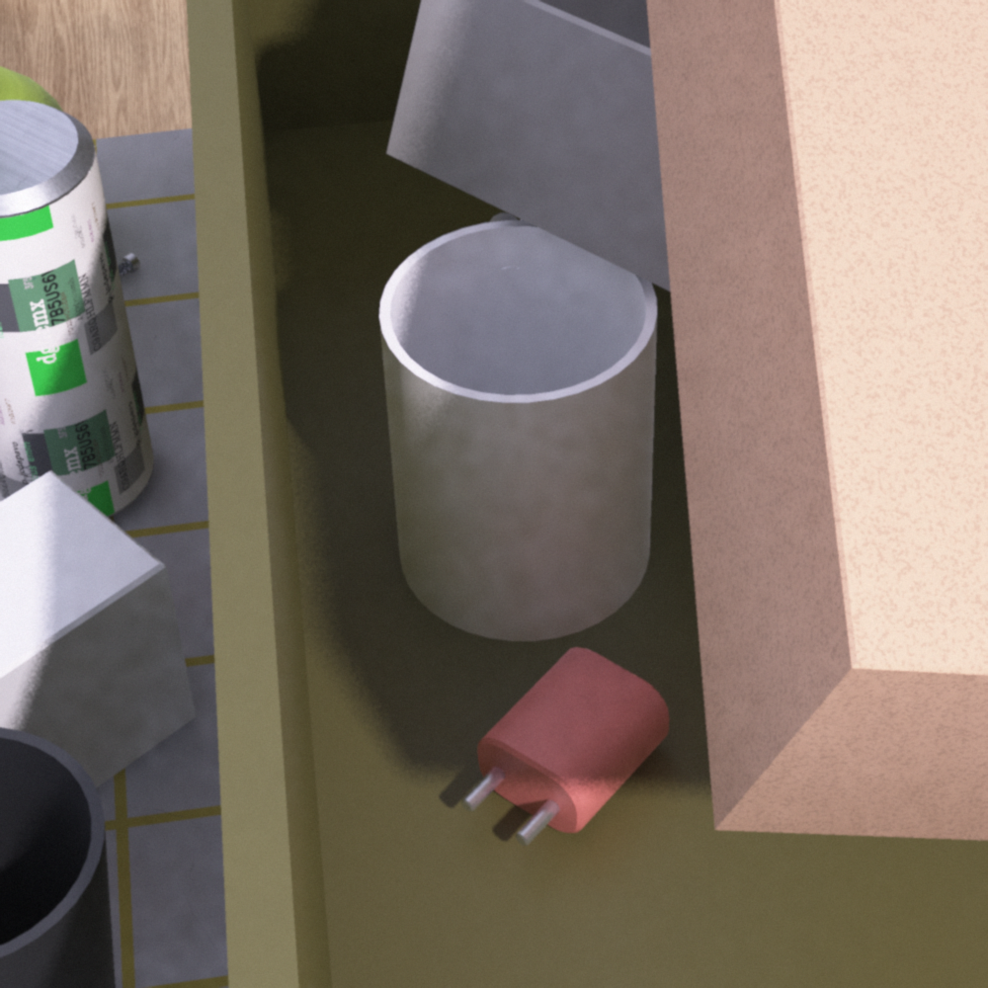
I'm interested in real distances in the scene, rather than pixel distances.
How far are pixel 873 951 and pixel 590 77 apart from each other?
0.251 metres

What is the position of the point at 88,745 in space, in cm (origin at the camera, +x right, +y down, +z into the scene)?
(-11.4, 7.1, 63.6)

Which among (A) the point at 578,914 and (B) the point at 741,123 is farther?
(A) the point at 578,914

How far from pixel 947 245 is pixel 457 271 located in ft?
0.824

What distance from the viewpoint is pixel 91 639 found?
0.612 m

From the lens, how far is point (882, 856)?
0.623m

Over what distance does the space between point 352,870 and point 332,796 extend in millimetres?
26

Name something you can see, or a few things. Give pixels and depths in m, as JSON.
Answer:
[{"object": "charger", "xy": [570, 742], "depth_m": 0.622}]

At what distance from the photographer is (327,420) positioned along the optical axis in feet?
2.463

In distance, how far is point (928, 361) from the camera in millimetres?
424

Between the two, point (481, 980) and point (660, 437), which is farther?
point (660, 437)

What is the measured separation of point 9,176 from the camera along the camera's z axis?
634 mm

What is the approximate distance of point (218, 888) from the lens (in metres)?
0.625

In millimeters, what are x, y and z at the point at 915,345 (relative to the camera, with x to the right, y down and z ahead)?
(79, -28, 426)

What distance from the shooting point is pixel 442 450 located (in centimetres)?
63.3

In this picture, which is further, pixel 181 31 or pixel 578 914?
pixel 181 31

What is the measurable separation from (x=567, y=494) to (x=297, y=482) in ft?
0.409

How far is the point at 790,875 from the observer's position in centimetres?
61.9
